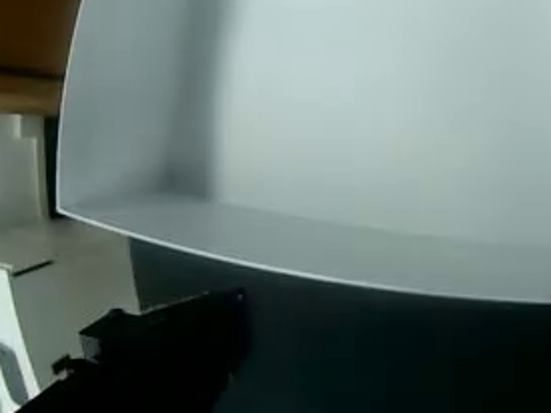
Query: Is pixel (197,273) more distant from the camera than 30 in? Write 1 for yes and 0 for no.
Result: 0
Query: Is pixel (103,83) nearer the camera than pixel (337,55) is? Write 1 for yes and 0 for no.
Result: 1
Query: Pixel (529,85) is how far from the camera? In inches, please. No need to be exact. Answer in a sentence.
Result: Pixel (529,85) lies at roughly 11 in from the camera.
Query: Compute the depth of pixel (321,77) in camera coordinates. In inches, please. No need to be exact. Answer in a sentence.
Result: In this image, the depth of pixel (321,77) is roughly 13 in.
Query: How much distance separates the camera from pixel (257,313)? In inches, please. No need to be exact. Answer in a sentence.
Result: Seen from the camera, pixel (257,313) lies at a depth of 15 in.
Query: Tell me the distance from the viewpoint to pixel (253,173). In inches, please. No need to be exact. Answer in a sentence.
Result: Looking through the camera, pixel (253,173) is about 14 in away.
